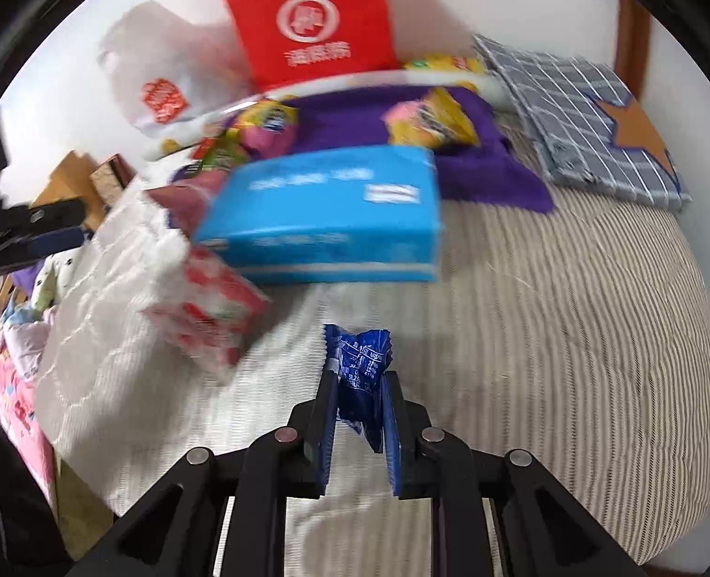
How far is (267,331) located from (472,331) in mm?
132

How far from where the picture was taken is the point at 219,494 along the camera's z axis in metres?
0.059

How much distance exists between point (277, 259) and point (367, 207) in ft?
0.214

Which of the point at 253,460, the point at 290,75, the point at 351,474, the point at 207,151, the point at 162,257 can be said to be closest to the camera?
the point at 253,460

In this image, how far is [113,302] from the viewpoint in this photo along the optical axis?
0.785ft

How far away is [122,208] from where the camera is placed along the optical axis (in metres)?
0.369

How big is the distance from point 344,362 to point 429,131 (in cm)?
21.0

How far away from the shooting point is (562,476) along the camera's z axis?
4.11 inches

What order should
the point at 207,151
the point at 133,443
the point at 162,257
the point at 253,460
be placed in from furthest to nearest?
1. the point at 162,257
2. the point at 207,151
3. the point at 133,443
4. the point at 253,460

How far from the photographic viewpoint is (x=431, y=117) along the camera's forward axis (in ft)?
0.695

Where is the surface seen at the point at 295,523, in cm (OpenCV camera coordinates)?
(-3.4, 13.0, 11.8)

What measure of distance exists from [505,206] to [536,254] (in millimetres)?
53

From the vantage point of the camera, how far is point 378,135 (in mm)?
291

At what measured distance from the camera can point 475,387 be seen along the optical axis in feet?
0.472

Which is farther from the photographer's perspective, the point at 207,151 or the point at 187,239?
the point at 207,151

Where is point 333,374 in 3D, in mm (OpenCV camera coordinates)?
(-9, 34, 112)

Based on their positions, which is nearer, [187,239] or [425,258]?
[425,258]

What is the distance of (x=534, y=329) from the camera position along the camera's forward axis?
0.506 ft

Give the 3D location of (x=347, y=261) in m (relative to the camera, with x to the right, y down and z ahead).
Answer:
(-0.005, -0.016, 0.172)

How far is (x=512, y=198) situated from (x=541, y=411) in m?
0.168

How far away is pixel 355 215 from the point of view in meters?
0.149

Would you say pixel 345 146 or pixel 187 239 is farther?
pixel 345 146

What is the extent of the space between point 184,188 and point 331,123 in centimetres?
22.0
